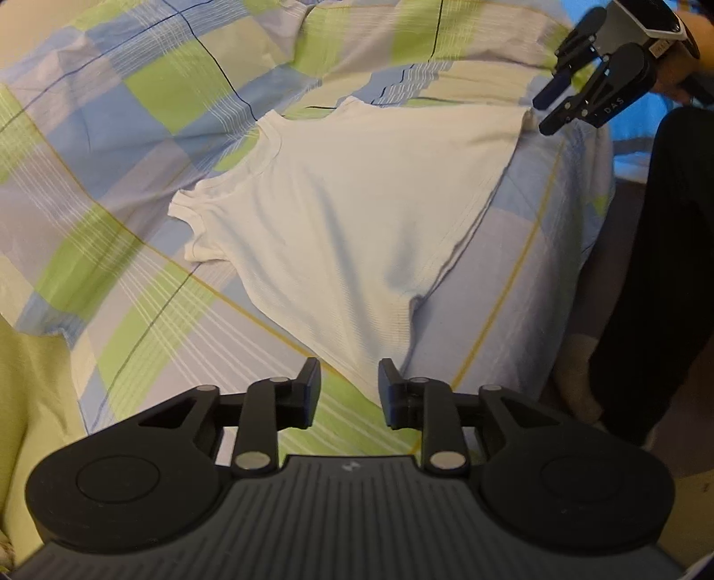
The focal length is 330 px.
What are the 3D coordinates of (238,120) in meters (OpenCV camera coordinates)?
(-0.216, -0.315, 0.555)

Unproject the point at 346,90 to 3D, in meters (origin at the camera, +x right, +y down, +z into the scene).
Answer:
(-0.008, -0.343, 0.517)

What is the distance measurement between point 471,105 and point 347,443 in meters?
0.378

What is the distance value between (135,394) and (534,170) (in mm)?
426

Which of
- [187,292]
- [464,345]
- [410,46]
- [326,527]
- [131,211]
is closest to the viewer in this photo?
[326,527]

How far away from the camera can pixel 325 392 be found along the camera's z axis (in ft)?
0.642

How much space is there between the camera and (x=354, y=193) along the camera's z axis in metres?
0.303

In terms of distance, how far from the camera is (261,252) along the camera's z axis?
0.298 m

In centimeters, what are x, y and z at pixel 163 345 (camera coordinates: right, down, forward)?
(-17.9, 5.7, 27.8)

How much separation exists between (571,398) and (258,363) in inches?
17.54

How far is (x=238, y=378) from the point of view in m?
0.222

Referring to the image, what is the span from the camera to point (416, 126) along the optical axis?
13.73 inches

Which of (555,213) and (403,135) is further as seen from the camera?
(403,135)

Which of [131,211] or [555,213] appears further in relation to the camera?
[131,211]

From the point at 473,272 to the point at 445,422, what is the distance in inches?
6.22

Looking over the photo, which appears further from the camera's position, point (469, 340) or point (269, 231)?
point (269, 231)

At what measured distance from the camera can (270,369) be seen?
0.716 feet

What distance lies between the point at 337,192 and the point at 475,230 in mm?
142

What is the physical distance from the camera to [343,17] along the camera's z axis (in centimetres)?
51.5

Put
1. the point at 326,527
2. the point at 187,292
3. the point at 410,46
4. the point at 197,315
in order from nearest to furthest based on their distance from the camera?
the point at 326,527
the point at 197,315
the point at 187,292
the point at 410,46

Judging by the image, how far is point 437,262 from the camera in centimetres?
22.5

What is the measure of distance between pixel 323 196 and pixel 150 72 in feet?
1.387

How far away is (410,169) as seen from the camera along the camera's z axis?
0.299 metres
